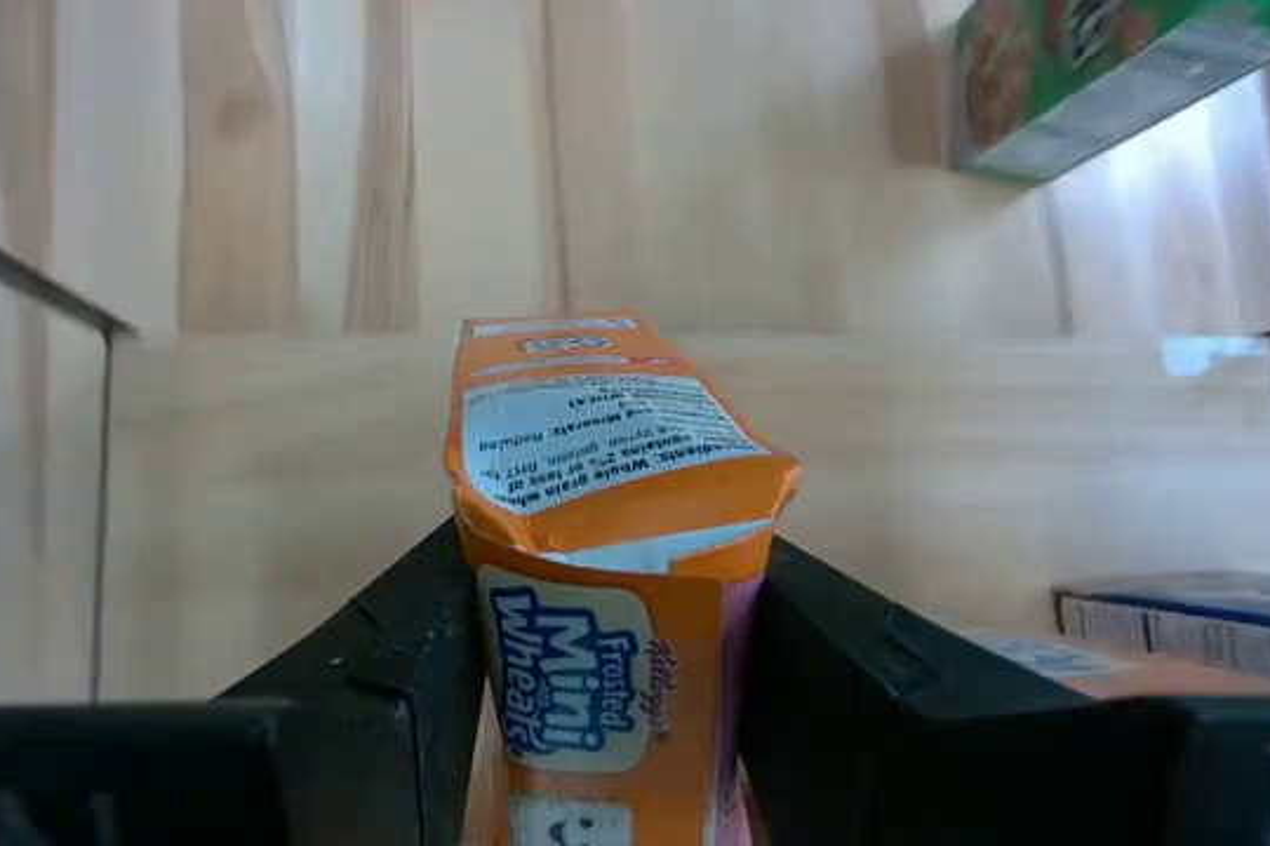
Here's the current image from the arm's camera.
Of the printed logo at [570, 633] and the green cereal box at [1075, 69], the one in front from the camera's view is the printed logo.
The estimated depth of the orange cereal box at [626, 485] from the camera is eight centimetres.
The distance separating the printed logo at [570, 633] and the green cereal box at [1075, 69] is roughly twenty-nine centimetres.
